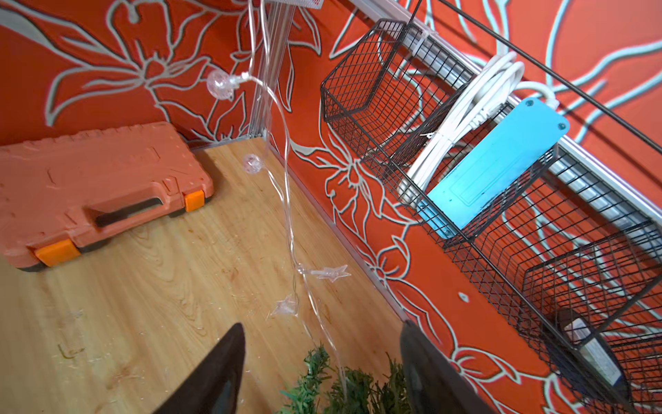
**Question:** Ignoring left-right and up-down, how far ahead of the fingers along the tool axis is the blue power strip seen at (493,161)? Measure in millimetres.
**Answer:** 178

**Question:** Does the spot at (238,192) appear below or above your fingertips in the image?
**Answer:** Above.

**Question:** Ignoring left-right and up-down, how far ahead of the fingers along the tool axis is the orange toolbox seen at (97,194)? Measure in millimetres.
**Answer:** 264

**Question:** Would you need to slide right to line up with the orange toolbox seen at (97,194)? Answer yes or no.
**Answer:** No.

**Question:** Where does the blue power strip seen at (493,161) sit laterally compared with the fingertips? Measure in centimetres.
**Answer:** 17.9 to the right

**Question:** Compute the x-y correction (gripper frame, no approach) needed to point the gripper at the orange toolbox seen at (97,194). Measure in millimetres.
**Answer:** 358 to the left; 64 down

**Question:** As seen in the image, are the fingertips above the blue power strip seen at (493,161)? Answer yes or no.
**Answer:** No.

